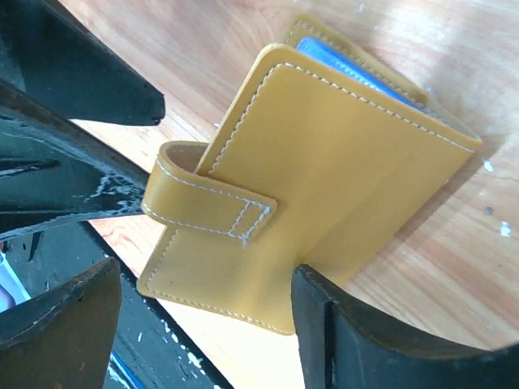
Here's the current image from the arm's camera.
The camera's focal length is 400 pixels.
Report the longest visible dimension of the card holder @ (328,156). Give it in millimetres. Number only.
114
